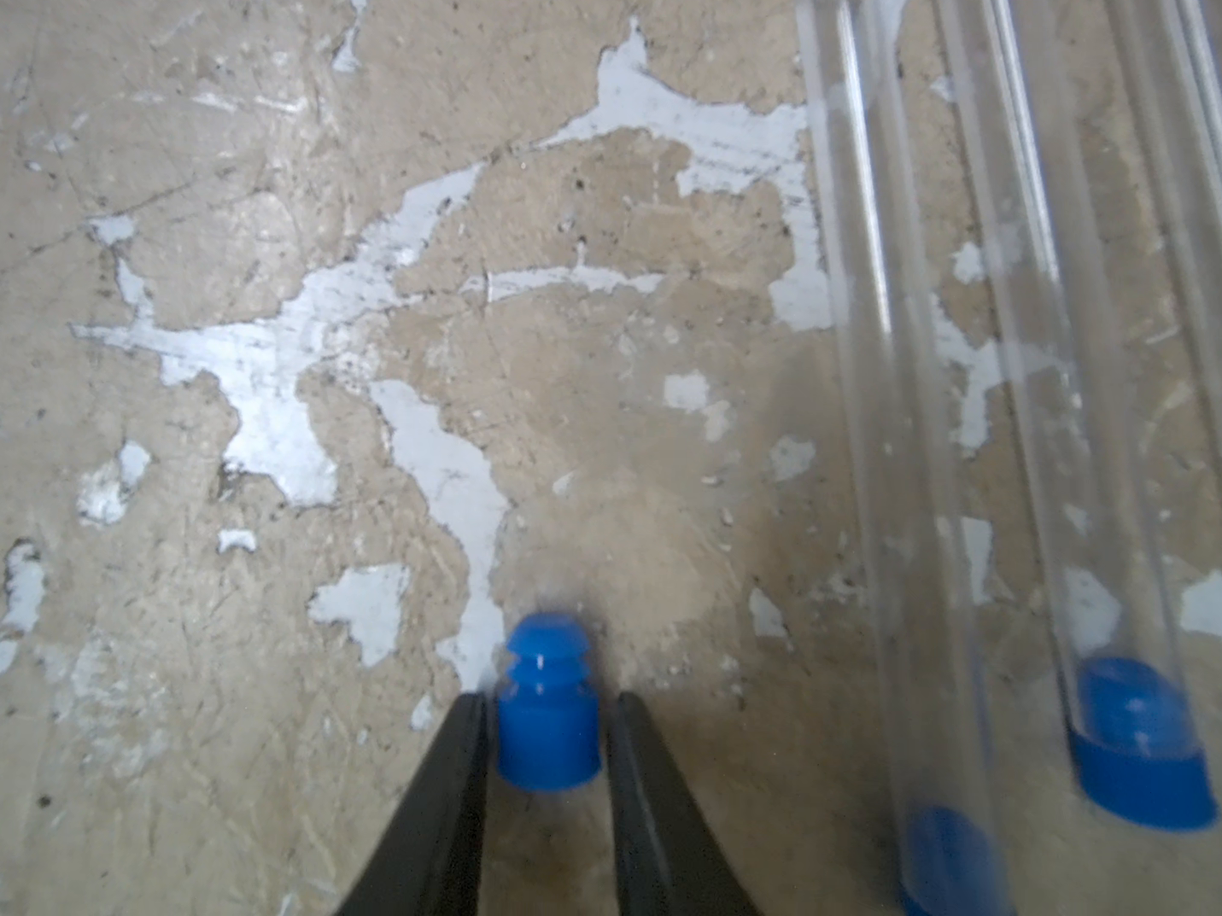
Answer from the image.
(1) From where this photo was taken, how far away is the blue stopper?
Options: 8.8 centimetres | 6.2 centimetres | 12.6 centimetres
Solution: 8.8 centimetres
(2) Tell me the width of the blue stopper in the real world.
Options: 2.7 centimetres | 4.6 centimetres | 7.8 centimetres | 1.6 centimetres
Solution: 1.6 centimetres
